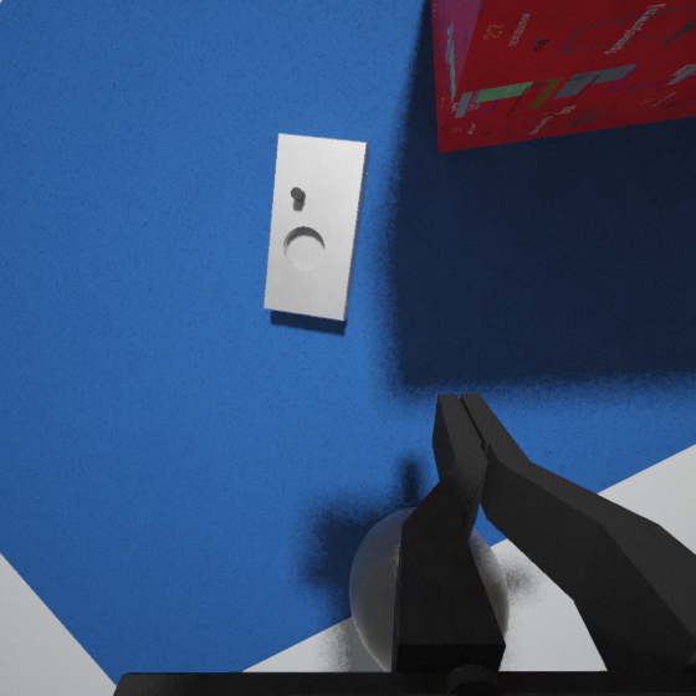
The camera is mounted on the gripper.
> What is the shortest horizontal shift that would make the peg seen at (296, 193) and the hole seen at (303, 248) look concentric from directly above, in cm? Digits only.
2
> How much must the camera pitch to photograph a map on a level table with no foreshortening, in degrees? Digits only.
15
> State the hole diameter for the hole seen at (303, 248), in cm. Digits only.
2
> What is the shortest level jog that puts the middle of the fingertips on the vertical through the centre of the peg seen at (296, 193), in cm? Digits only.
9
